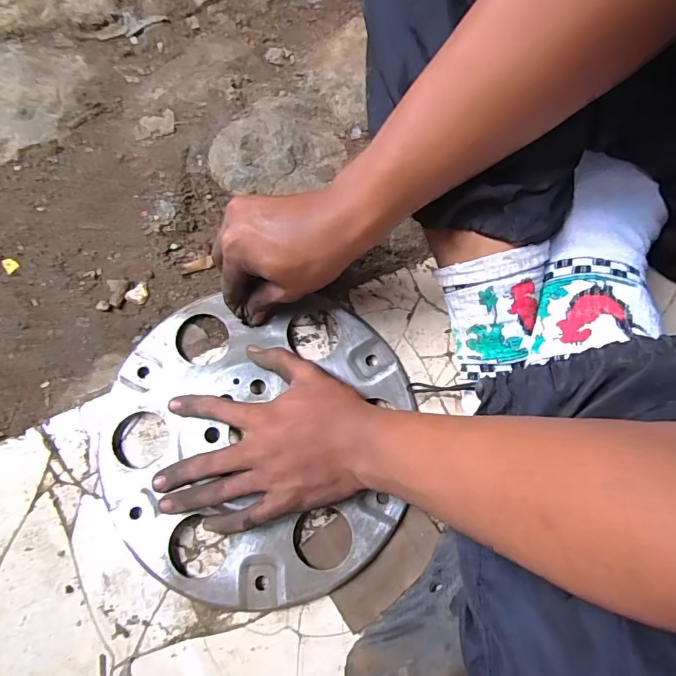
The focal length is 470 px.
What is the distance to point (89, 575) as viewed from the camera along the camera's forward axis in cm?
37.4

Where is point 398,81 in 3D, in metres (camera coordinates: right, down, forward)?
(0.044, -0.186, 0.344)

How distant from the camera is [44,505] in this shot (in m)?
0.388

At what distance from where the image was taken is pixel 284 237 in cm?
34.2

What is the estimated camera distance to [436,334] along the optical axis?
442 mm

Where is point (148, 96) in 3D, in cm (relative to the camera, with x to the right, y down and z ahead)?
(-19.9, -25.3, 49.7)

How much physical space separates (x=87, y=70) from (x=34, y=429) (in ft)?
1.240

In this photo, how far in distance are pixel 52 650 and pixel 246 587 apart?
0.150 meters

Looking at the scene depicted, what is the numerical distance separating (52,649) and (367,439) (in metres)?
0.287

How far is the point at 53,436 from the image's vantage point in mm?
405

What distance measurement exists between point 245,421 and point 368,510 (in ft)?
0.411

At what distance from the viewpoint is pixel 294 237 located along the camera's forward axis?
1.122ft

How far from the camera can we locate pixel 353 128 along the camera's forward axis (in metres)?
0.477

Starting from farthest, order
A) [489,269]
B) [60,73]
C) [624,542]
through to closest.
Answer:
[60,73] → [489,269] → [624,542]

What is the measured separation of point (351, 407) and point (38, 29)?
0.537 meters

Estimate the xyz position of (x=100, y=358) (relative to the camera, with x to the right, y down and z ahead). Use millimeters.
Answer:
(-212, 18, 425)

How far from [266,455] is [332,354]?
11.1 centimetres

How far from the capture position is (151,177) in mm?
476

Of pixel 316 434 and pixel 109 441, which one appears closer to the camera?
pixel 316 434

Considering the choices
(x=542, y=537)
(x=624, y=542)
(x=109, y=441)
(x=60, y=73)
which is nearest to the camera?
(x=624, y=542)

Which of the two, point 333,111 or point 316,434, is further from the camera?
point 333,111

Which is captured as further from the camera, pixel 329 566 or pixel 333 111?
pixel 333 111

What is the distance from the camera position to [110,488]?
1.268 ft
